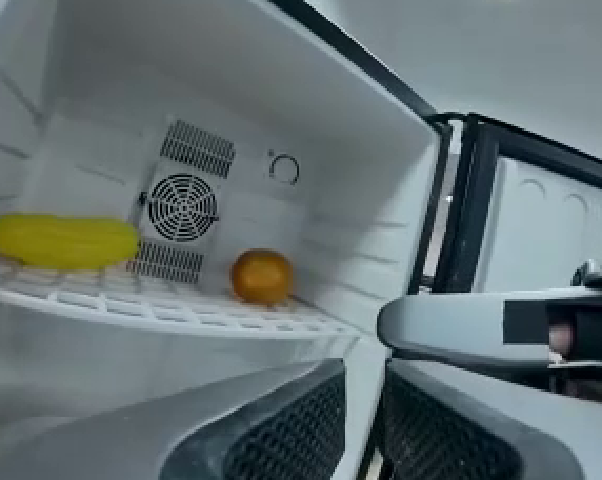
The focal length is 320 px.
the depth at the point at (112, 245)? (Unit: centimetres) Its depth is about 30.8 centimetres.
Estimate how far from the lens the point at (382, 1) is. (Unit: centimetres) Roughly 222.8 centimetres.
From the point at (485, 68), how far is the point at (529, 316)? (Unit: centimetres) Around 304.3 centimetres.
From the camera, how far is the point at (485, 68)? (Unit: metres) I'd say 2.249 metres.
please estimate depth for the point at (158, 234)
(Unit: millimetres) Roughly 370 millimetres from the viewpoint.
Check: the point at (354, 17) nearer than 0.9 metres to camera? No.
